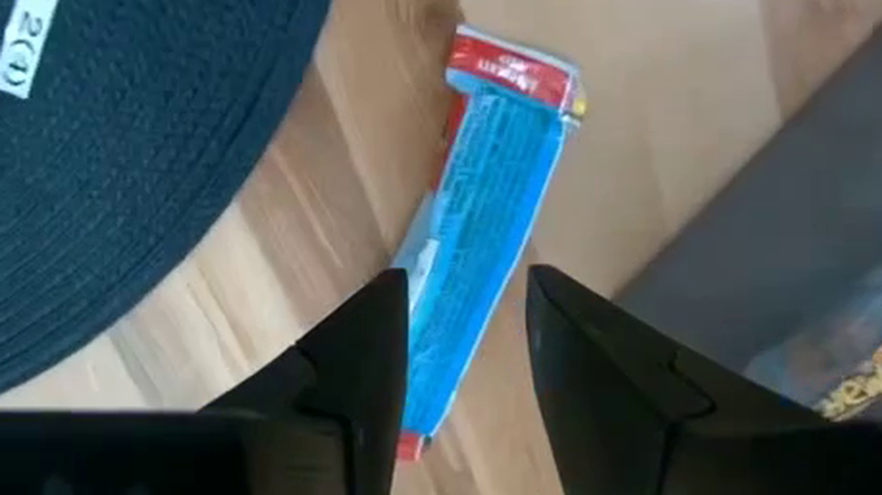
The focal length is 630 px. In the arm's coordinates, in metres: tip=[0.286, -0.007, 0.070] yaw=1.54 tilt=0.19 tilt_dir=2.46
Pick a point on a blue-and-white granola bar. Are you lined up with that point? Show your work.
Blue-and-white granola bar: pixel (486, 224)
Spot straight below the gripper: (425, 214)
Error right in the image: about 0.016 m
Error up in the image: about -0.003 m
Image right, in the arm's axes = (cos(yaw), sin(yaw)) = (cos(1.54), sin(1.54)) = (0.031, 1.000)
Image up, in the arm's axes = (-sin(yaw), cos(yaw)) = (-1.000, 0.031)
Move = error right * image right + error up * image up = 0.016 * (0.031, 1.000) + (-0.003) * (-1.000, 0.031) = (0.003, 0.016) m
Goal = tip + move = (0.286, -0.007) + (0.003, 0.016) = (0.289, 0.009) m
Length of the move = sqrt(0.003^2 + 0.016^2) = 0.016 m
Lined up (within 0.02 m)? 0.016 < 0.02, so yes
